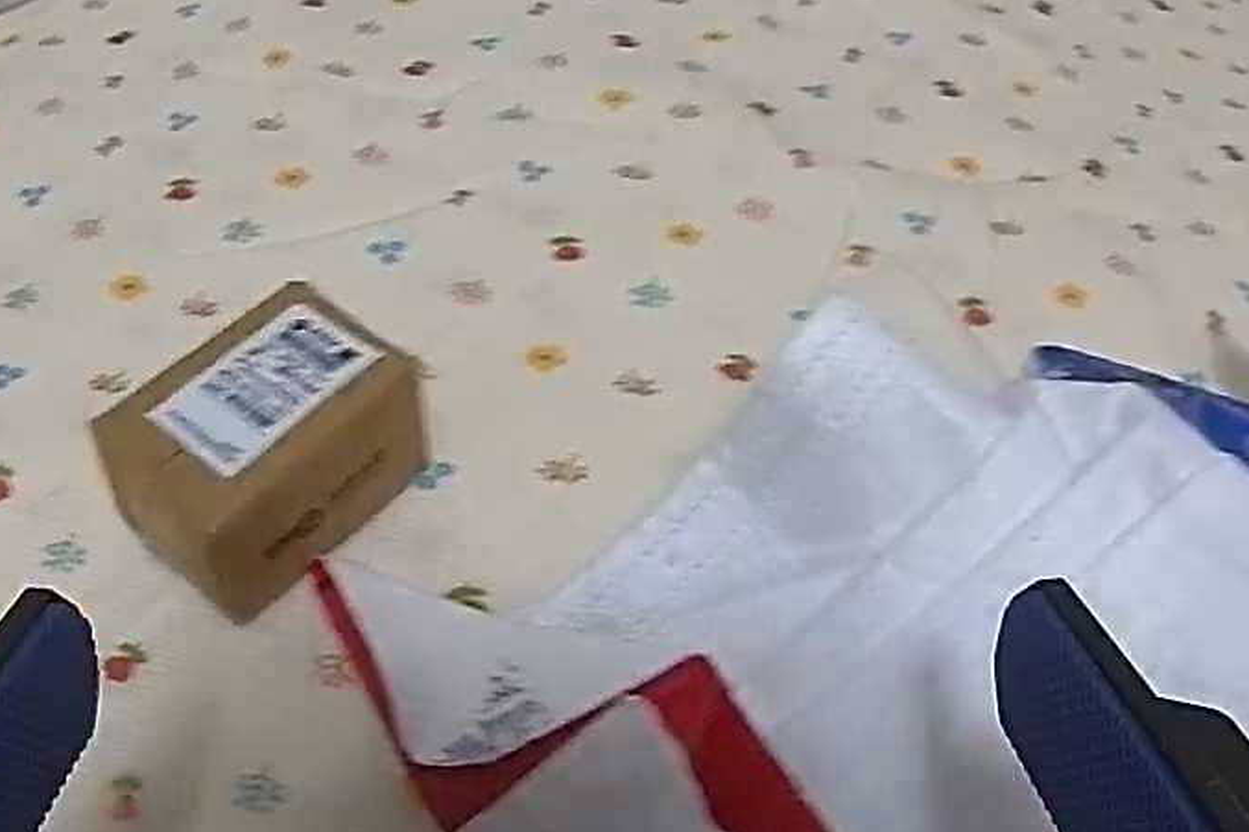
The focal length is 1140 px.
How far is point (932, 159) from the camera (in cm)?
26.7
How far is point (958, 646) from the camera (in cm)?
13.9
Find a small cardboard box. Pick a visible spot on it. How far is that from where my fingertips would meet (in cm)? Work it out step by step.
Where the fingertips would meet: pixel (537, 576), depth ~ 13.1 cm
Small cardboard box: pixel (248, 460), depth ~ 16.2 cm
Ahead = object depth - fingertip depth = 16.2 - 13.1 = 3.1 cm
Right of the fingertips ~ -4.2 cm
Down from the fingertips ~ -0.8 cm
Total distance = sqrt(ahead**2 + right**2 + down**2) = sqrt(3.1**2 + (-4.2)**2 + (-0.8)**2) = 5.3 cm
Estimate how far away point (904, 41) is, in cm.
30.6
